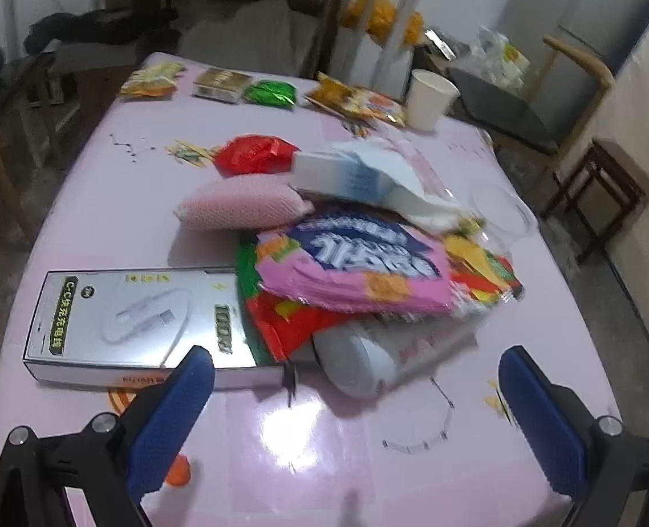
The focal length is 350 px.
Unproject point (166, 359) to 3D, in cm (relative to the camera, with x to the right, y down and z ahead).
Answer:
(-9.7, 5.9, 19.3)

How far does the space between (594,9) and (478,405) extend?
5.975 feet

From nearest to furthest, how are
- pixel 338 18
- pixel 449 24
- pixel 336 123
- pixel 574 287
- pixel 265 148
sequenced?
1. pixel 265 148
2. pixel 336 123
3. pixel 574 287
4. pixel 338 18
5. pixel 449 24

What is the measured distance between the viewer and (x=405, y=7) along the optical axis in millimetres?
595

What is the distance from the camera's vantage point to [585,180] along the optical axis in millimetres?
1222

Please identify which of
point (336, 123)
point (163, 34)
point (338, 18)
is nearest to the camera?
point (336, 123)

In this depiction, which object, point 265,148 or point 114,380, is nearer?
point 114,380

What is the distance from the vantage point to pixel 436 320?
0.707ft

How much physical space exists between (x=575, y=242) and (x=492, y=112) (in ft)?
2.687

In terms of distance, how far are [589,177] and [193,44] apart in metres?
1.658

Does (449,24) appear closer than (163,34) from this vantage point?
No

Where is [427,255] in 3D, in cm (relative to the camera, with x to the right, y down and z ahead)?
(6.8, -0.5, 22.3)

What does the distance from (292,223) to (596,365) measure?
1.164 ft

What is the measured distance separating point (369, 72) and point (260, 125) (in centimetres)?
128.3

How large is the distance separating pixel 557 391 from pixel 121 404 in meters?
0.239

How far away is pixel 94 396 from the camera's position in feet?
0.621

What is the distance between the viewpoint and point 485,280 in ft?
0.745

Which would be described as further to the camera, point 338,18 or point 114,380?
point 338,18

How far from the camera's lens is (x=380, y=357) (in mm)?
193

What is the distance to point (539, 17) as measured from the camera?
3.871 feet

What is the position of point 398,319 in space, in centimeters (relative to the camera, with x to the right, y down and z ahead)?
(4.4, 3.3, 20.3)

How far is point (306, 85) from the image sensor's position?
1.725 feet

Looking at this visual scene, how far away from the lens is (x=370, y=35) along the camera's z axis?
1326 mm
